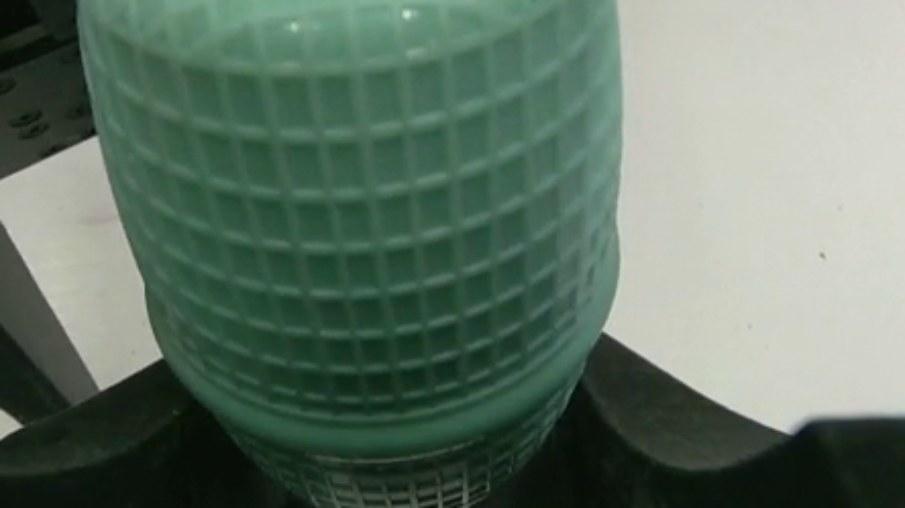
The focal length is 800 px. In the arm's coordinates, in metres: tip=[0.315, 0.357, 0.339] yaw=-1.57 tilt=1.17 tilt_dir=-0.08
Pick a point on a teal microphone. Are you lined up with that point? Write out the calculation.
Teal microphone: at (347, 92)
Spot straight below the gripper: (411, 283)
Error right in the picture ≈ -0.019 m
Error up in the picture ≈ -0.004 m
Picture right, in the arm's axes = (cos(yaw), sin(yaw)) = (cos(-1.57), sin(-1.57)) = (0.001, -1.000)
Picture up, in the arm's axes = (-sin(yaw), cos(yaw)) = (1.000, 0.001)
Move = error right × picture right + error up × picture up = -0.019 × (0.001, -1.000) + (-0.004) × (1.000, 0.001) = (-0.004, 0.019) m
Goal = tip + move = (0.315, 0.357) + (-0.004, 0.019) = (0.311, 0.376) m
Distance to move = √((-0.004)² + 0.019²) = 0.019 m
Lined up (within 0.02 m)? 0.019 < 0.02, so yes
